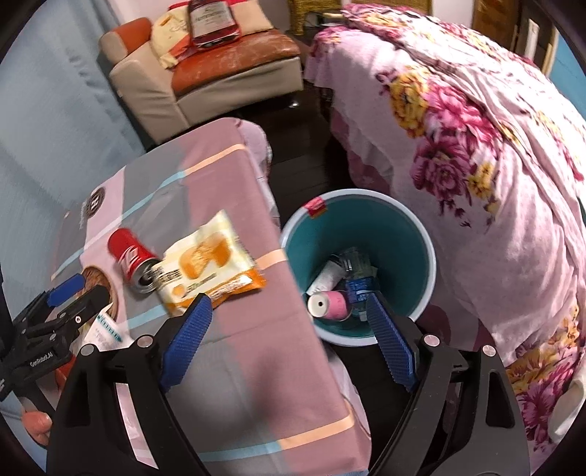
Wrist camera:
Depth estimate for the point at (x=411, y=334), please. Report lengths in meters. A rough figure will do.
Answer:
0.07 meters.
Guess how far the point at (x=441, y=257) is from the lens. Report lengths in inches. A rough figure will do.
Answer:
13 inches.
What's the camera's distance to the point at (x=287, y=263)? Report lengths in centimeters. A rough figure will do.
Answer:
26 centimeters.
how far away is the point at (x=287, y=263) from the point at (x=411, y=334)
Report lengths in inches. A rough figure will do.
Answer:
8 inches.
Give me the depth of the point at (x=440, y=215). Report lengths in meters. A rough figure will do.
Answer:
0.32 meters.
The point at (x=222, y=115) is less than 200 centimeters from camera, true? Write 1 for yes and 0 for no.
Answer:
1
